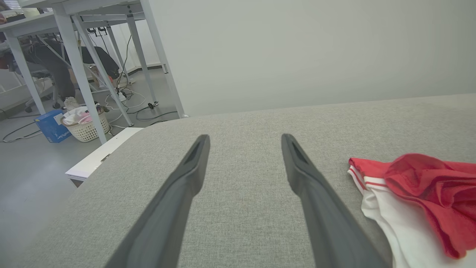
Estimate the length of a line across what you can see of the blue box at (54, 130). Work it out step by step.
True size ≈ 23.0 cm
Opposite edges: (46, 113), (60, 142)
Size in the image = √((60 - 46)² + (142 - 113)²) = 32 px
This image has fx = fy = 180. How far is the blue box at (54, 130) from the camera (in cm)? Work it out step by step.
Depth = focal length · true size / size in the image = 180 · 23.0 / 32 = 129.4 cm
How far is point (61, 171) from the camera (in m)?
1.043
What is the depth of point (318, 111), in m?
0.413
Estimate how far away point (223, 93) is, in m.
0.694
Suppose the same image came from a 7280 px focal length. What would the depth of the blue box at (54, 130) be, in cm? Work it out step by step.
Depth = focal length · true size / size in the image = 7280 · 23.0 / 32 = 5232.5 cm
